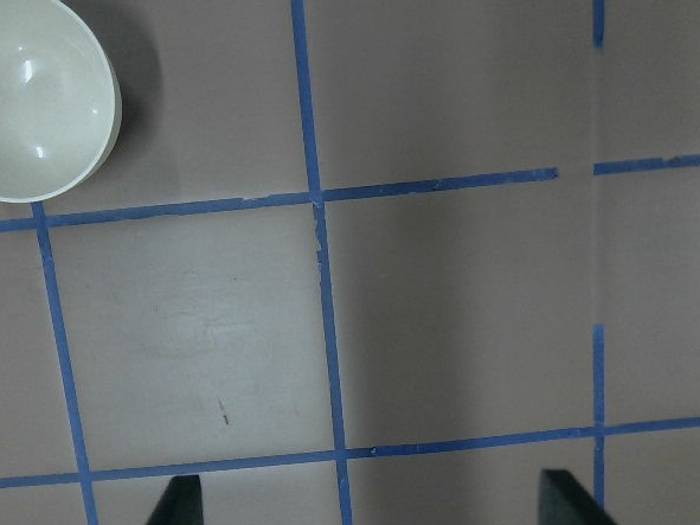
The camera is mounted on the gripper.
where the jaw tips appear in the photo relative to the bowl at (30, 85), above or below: below
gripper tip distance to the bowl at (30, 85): 444 mm
